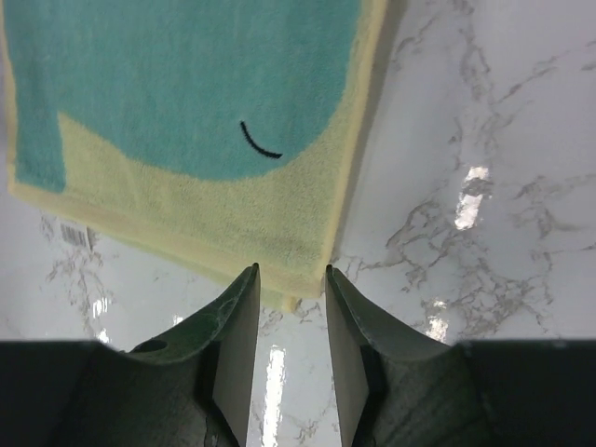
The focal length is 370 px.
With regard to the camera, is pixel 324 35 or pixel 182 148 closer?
pixel 324 35

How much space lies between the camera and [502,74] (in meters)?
0.158

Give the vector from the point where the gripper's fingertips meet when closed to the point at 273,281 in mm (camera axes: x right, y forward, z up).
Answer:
(-12, 76, -15)

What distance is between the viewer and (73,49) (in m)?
0.233

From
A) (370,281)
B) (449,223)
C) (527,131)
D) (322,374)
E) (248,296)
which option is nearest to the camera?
(248,296)

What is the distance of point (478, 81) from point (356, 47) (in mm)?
58

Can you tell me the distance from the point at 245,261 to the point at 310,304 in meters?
0.048

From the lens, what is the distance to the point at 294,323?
228 millimetres

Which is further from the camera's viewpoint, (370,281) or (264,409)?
(264,409)

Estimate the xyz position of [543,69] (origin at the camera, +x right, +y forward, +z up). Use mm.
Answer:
(105, 152, 66)

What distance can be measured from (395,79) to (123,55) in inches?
6.45

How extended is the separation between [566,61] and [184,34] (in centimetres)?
18.7

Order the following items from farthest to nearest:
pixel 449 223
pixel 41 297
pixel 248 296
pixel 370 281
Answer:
pixel 41 297 > pixel 370 281 > pixel 449 223 > pixel 248 296

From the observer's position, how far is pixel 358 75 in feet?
0.585

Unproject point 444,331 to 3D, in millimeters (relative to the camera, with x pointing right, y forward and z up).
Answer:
(80, 196, -58)

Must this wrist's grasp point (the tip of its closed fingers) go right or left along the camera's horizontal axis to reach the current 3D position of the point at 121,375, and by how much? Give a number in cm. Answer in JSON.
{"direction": "left", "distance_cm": 1.8}

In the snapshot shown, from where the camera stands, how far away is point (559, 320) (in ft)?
0.574

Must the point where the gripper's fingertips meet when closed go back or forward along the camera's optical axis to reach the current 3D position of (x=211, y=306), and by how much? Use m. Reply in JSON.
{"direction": "back", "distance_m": 0.048}

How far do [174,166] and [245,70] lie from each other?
0.075 meters

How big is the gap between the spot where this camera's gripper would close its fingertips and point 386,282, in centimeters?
7.3

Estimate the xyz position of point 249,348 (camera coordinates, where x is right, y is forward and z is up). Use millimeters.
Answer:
(-16, 120, -41)

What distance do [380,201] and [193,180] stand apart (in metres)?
0.115

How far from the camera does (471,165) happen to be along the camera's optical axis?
0.171m

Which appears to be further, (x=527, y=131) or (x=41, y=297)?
(x=41, y=297)

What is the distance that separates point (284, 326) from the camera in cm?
23.1

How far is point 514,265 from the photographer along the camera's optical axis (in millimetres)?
176

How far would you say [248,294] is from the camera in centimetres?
11.5
